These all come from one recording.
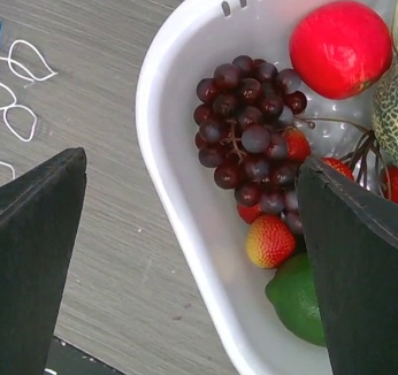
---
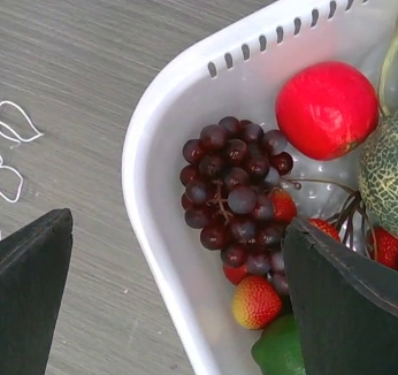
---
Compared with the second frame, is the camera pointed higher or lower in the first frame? lower
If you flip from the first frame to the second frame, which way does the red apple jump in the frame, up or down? down
